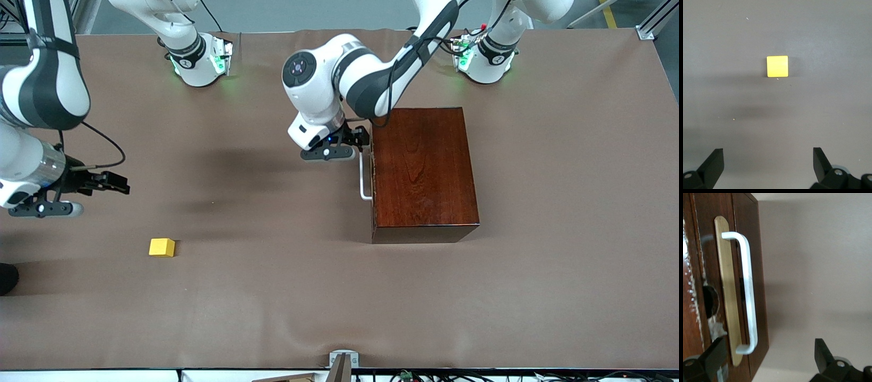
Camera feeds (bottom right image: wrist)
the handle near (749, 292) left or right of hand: Left.
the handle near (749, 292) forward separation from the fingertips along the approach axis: 0.04 metres.
